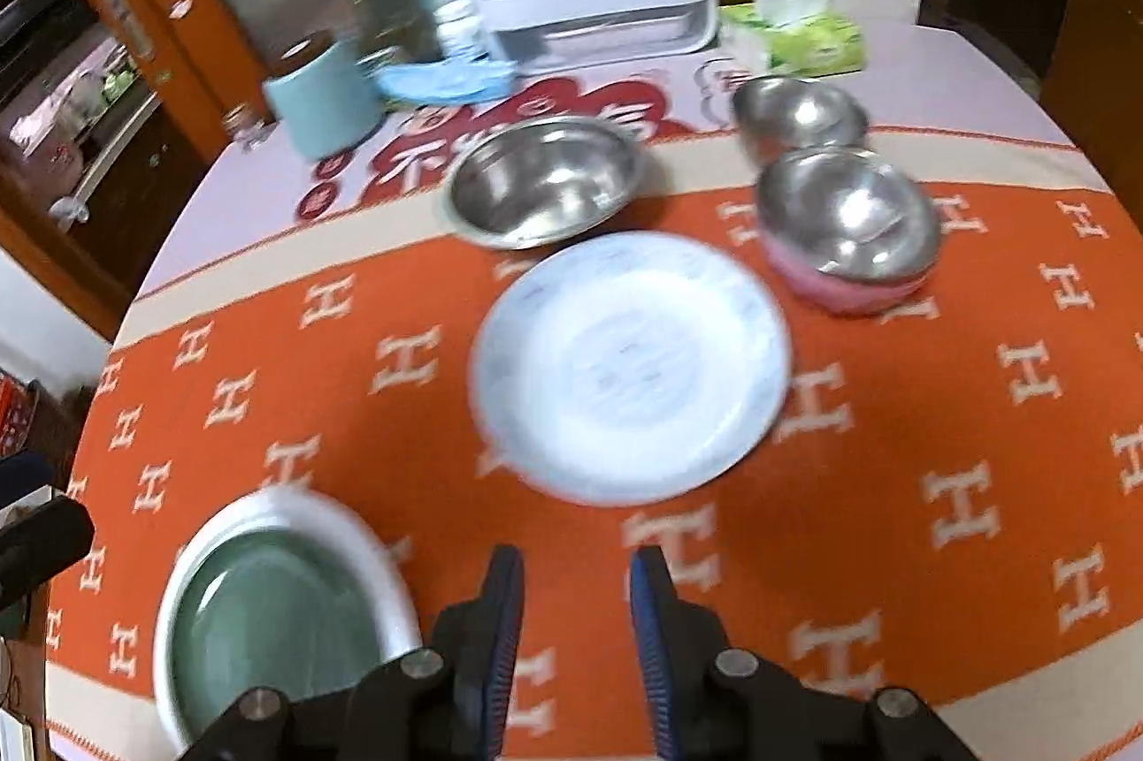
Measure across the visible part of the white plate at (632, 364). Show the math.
Physical size ≈ 18.1 cm
Edge pixels: (490, 445), (768, 293)
Apparent size = √((768 - 490)² + (445 - 293)²) = 317 px
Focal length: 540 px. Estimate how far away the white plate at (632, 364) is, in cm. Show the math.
Depth = focal length · physical size / apparent size = 540 · 18.1 / 317 = 30.8 cm
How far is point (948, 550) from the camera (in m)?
0.24
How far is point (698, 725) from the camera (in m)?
0.07
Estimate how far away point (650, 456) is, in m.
0.29
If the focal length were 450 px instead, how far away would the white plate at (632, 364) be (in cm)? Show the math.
Depth = focal length · physical size / apparent size = 450 · 18.1 / 317 = 25.7 cm
